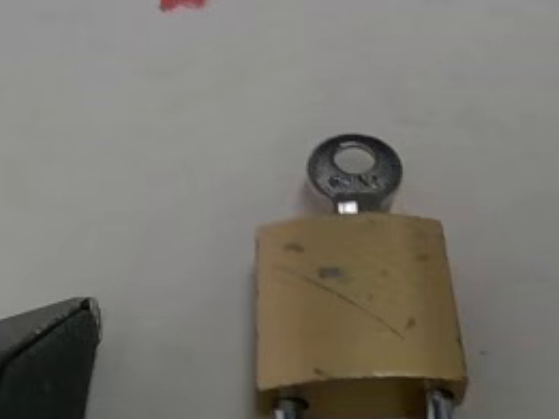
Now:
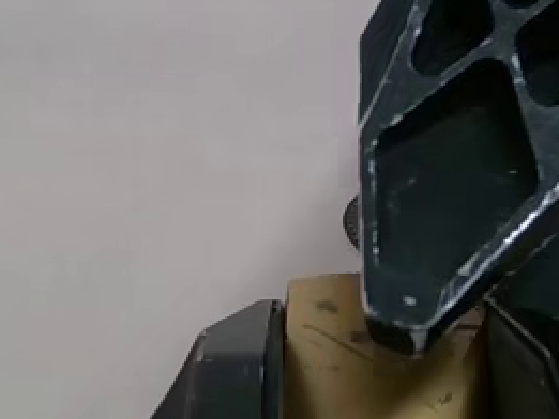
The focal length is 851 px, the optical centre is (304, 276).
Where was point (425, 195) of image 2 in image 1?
moved
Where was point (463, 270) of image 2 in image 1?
moved
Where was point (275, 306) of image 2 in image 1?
on the gripper
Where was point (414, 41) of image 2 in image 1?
moved
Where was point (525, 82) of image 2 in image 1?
out of view
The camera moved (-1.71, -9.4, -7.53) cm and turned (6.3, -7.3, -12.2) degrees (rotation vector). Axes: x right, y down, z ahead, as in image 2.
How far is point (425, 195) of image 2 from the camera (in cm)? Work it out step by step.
Same point in image 1: it moved, so can't triangulate
Depth ≈ 7.1 cm
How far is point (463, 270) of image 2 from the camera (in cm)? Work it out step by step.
Same point in image 1: it moved, so can't triangulate
Depth ≈ 6.8 cm
